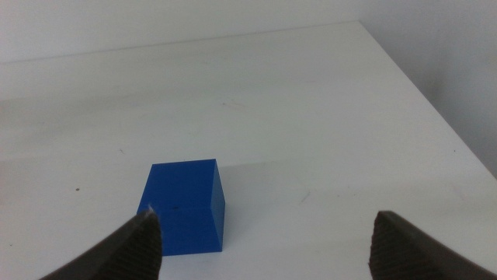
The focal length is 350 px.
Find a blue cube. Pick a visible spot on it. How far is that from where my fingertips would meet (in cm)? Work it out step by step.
Where the fingertips would meet: pixel (267, 233), depth ≈ 11.9 cm
Blue cube: pixel (183, 195), depth ≈ 25.0 cm
Forward = object depth − fingertip depth = 25.0 − 11.9 = 13.1 cm
Right of the fingertips ≈ -5.3 cm
Down from the fingertips ≈ 0.8 cm
Distance = √(forward² + right² + down²) = √(13.1² + (-5.3)² + 0.8²) = 14.2 cm
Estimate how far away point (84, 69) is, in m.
0.57
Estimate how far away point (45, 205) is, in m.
0.33
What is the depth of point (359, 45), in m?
0.54
